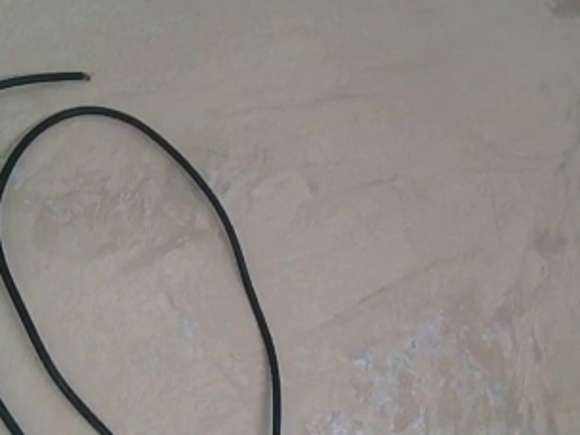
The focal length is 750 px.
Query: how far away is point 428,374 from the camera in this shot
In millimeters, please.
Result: Point 428,374 sits about 338 mm away.
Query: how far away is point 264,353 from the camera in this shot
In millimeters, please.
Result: Point 264,353 sits about 302 mm away.
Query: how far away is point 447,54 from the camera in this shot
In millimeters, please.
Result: Point 447,54 sits about 401 mm away.
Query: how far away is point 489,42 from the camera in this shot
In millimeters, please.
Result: Point 489,42 sits about 420 mm away.
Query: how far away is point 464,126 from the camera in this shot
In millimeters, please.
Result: Point 464,126 sits about 393 mm away.
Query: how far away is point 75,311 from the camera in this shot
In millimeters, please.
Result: Point 75,311 sits about 271 mm away.
